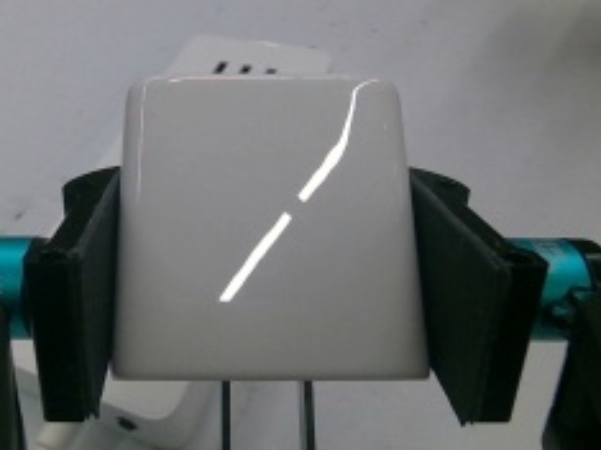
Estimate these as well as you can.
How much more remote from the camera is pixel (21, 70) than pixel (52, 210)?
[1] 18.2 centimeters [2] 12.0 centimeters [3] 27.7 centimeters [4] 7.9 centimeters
[4]
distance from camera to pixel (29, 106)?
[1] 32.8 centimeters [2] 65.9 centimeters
[1]
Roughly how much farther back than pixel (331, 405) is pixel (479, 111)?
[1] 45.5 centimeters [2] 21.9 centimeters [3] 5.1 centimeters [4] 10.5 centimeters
[4]
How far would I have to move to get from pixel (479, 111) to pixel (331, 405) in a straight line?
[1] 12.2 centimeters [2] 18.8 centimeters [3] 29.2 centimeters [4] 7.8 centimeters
[2]
